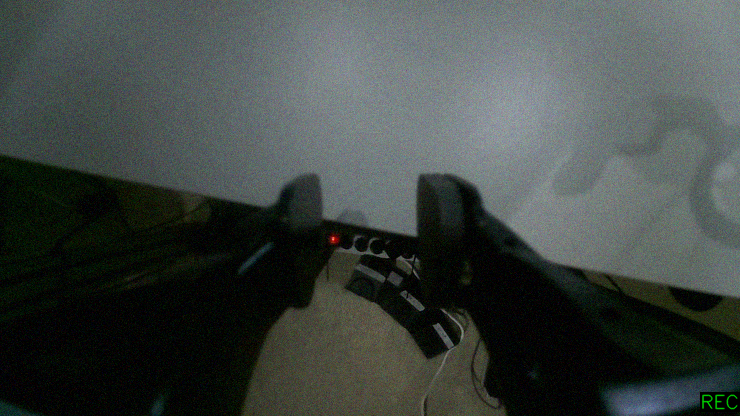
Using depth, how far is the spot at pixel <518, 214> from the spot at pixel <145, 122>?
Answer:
213 mm
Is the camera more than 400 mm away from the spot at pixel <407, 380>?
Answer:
yes
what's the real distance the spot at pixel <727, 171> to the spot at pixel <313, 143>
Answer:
230 mm
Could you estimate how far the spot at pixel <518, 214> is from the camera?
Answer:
171 mm
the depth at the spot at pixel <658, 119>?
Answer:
167 mm
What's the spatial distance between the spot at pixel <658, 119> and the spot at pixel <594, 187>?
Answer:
50 mm
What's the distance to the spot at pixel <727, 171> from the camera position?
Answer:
170 mm
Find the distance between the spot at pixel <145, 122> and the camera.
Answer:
174 mm
